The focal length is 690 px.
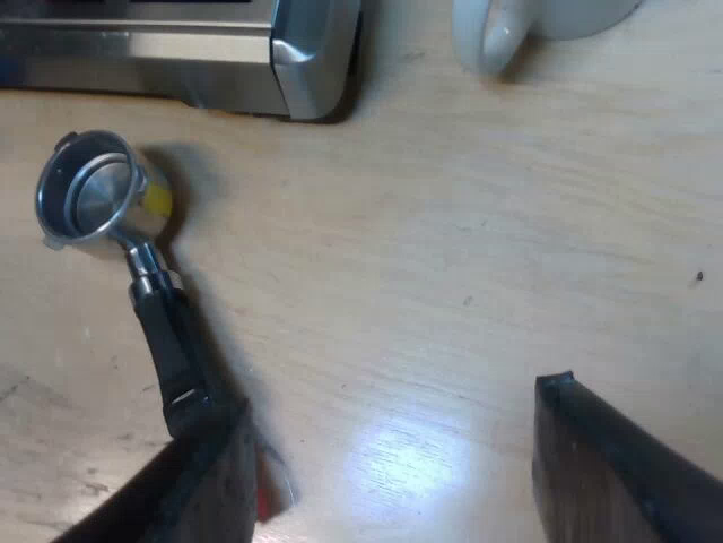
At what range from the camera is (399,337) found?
0.33 metres

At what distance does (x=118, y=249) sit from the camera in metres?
0.36

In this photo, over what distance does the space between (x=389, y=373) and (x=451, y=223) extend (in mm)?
78

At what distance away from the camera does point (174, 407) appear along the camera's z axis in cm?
31.6

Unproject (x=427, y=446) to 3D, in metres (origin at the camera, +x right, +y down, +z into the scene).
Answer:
(0.025, 0.073, 0.313)

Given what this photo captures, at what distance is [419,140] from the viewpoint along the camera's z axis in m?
0.34

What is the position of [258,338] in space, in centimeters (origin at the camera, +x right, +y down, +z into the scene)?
(-5.6, 2.7, 34.3)

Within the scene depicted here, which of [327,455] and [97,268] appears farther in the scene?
[97,268]

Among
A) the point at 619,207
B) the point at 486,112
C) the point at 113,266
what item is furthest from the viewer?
the point at 113,266

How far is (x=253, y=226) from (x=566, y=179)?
0.16m

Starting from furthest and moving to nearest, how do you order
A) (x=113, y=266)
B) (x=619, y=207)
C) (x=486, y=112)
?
(x=113, y=266) > (x=486, y=112) > (x=619, y=207)

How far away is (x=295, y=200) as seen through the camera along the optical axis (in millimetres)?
354

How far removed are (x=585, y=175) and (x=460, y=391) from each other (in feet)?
0.38

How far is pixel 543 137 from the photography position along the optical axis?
330mm

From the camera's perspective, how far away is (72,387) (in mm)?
361

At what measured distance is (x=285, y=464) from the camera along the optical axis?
1.070 ft

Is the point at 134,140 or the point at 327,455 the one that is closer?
the point at 327,455

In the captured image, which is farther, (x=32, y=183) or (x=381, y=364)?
(x=32, y=183)

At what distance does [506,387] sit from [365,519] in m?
0.09

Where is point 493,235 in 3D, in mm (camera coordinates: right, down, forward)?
(57, -23, 326)

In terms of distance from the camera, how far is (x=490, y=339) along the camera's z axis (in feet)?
1.04

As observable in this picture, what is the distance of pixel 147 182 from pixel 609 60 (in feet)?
0.75
